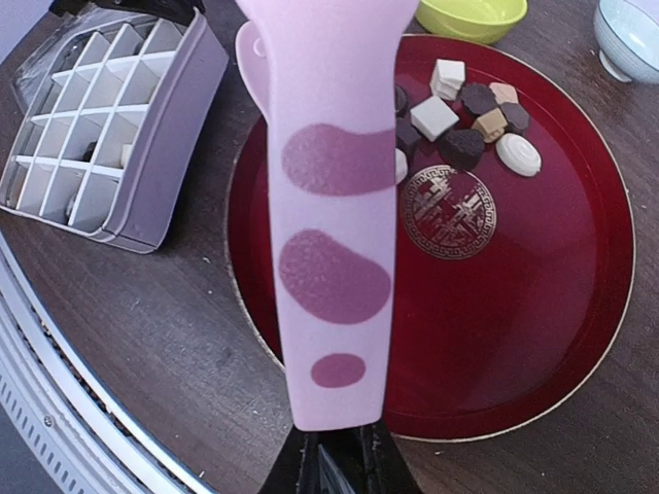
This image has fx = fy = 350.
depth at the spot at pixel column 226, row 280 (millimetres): 236
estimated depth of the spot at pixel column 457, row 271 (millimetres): 224
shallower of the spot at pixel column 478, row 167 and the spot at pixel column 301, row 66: spot at pixel column 301, row 66
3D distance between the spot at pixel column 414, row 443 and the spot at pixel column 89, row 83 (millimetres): 396
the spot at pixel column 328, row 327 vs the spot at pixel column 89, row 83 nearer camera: spot at pixel column 328, row 327
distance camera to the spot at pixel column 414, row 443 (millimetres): 201
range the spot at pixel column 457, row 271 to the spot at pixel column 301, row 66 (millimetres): 197
